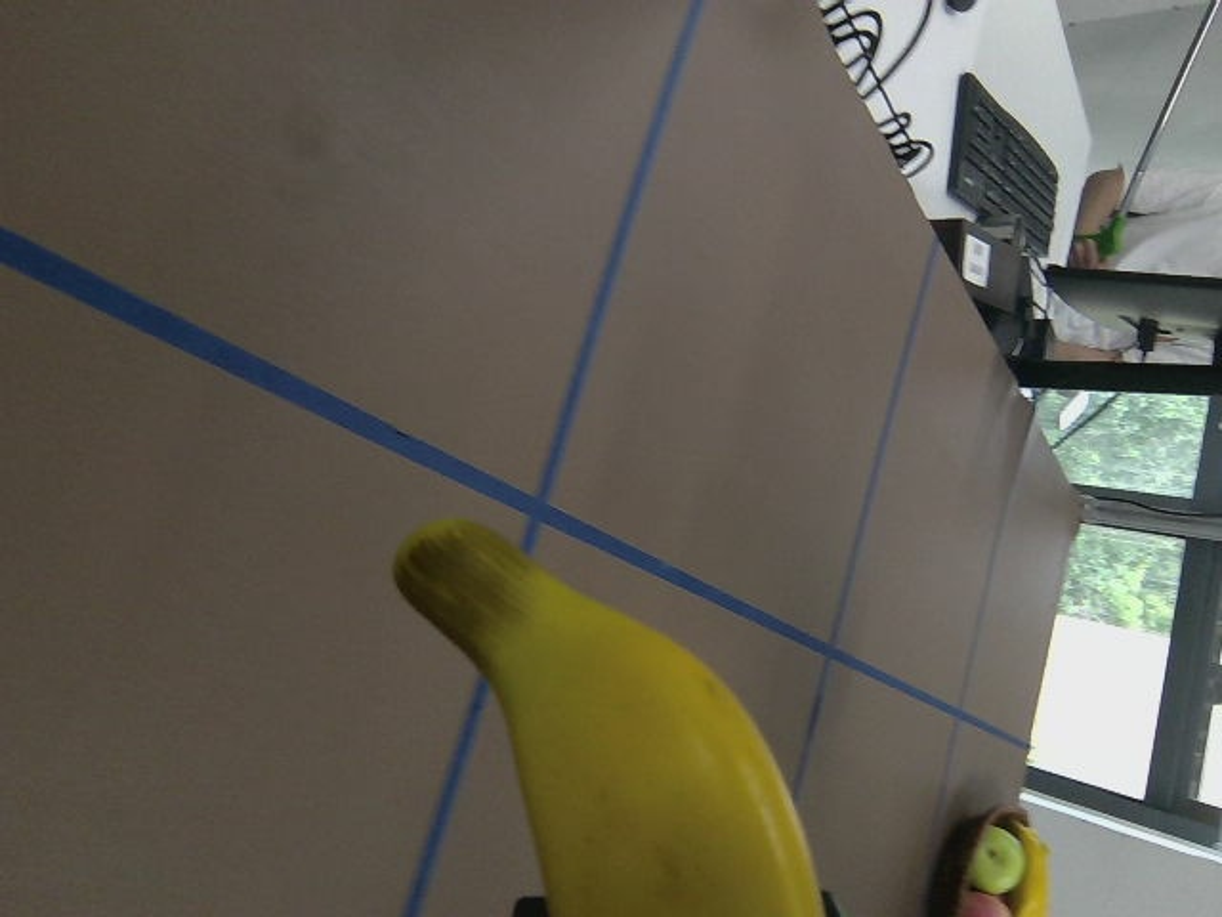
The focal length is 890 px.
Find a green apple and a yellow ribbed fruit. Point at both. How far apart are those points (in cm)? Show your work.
Green apple: pixel (999, 860), depth ≈ 106.0 cm
Yellow ribbed fruit: pixel (659, 807), depth ≈ 11.4 cm
Difference across the image ≈ 63.2 cm
Depth difference = 106.0 - 11.4 = 94.6 cm
Straight-line distance = √(difference across the image² + depth difference²) = √(63.2² + 94.6²) = 113.8 cm
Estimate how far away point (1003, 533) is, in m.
1.112
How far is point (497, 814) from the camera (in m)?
0.463
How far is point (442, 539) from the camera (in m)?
0.145
